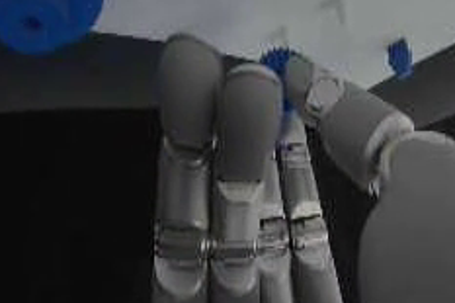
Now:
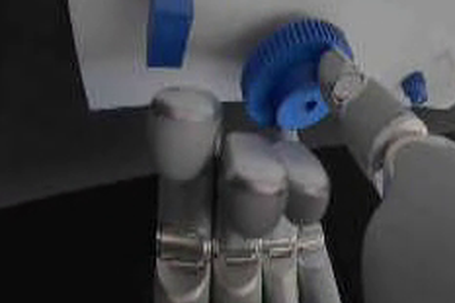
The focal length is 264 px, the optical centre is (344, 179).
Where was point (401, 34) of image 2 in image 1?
out of view
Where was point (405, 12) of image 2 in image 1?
out of view
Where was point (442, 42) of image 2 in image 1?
out of view
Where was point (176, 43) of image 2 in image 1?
moved
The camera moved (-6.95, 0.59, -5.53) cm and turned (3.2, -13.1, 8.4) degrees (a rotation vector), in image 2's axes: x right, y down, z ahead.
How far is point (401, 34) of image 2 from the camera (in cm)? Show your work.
Match in image 1: out of view, so can't triangulate
Estimated depth ≈ 16.1 cm
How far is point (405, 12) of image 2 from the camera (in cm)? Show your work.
Match in image 1: out of view, so can't triangulate
Estimated depth ≈ 14.2 cm
